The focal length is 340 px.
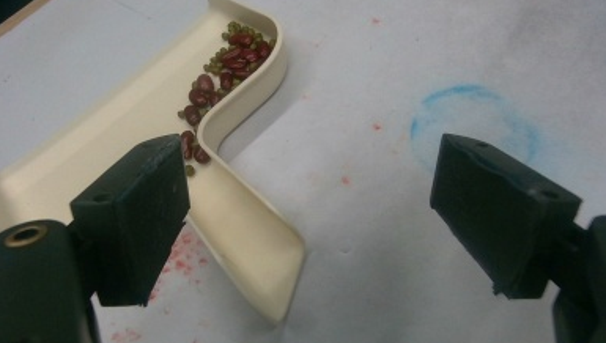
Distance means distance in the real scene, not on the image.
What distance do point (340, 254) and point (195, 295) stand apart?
0.060 meters

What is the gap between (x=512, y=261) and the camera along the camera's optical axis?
7.4 centimetres

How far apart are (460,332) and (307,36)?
0.530ft

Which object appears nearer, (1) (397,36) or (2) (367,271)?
(2) (367,271)

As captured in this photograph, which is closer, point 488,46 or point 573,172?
point 573,172

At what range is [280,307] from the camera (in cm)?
12.2

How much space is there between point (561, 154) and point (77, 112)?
0.258 metres

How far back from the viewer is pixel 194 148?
6.69 inches

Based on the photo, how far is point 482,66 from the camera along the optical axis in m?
0.154

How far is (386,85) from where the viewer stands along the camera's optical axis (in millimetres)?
162

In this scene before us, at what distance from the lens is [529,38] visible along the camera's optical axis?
0.155 m

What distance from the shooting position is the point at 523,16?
0.163 metres

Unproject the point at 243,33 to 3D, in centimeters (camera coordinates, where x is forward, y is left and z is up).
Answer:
(20.0, 3.5, 8.0)

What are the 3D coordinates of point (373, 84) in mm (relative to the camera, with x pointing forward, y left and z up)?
(165, -34, 42)

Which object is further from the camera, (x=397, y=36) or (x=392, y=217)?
(x=397, y=36)

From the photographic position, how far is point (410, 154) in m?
0.141

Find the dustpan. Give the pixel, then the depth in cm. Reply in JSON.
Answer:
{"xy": [115, 126], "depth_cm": 19.9}

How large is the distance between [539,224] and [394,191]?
2.67 inches

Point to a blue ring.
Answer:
[469, 126]
